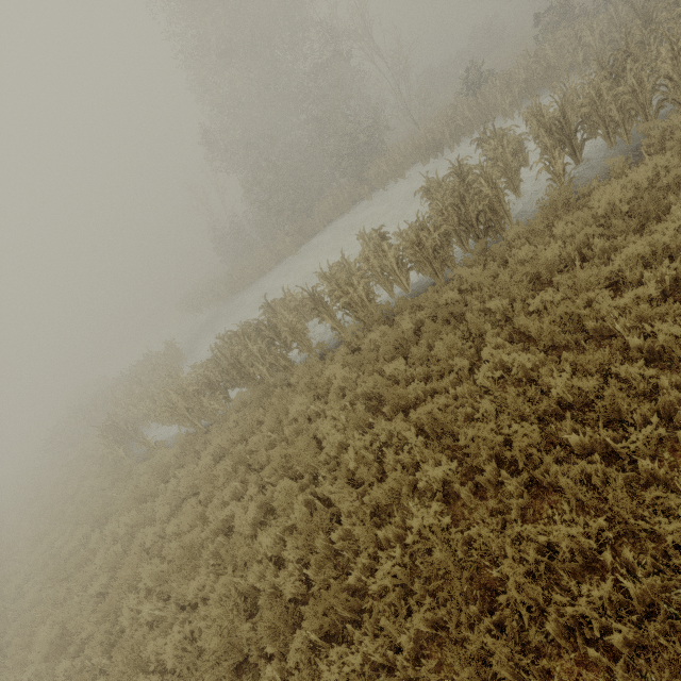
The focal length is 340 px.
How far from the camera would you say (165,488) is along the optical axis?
1061cm

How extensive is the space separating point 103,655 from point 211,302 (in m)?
28.2

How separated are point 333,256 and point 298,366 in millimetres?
11469

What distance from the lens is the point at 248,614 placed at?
18.0 ft

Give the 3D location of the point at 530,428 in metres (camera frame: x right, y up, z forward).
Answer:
(2.48, -1.15, 4.45)

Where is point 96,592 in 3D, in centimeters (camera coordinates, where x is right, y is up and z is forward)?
(-619, -638, 863)

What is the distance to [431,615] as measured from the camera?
3.76 metres

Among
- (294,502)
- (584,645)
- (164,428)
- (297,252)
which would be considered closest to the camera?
(584,645)

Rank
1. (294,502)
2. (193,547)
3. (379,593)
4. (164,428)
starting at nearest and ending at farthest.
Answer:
(379,593)
(294,502)
(193,547)
(164,428)

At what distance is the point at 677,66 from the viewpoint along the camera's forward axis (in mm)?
7348

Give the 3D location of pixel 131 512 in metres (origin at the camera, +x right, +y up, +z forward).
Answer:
(-6.31, -5.18, 10.27)

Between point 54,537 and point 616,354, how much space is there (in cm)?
1826

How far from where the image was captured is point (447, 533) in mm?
4297

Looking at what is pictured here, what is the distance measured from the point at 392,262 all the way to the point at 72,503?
17.4m

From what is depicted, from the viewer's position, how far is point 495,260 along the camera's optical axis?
822cm

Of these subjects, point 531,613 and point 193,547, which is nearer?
point 531,613

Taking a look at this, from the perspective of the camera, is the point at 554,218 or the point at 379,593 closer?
the point at 379,593

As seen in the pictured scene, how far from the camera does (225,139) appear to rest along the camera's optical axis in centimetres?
2933

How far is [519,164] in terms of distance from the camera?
37.9 ft

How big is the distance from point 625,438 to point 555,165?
6.93m

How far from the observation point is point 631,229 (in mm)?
6094
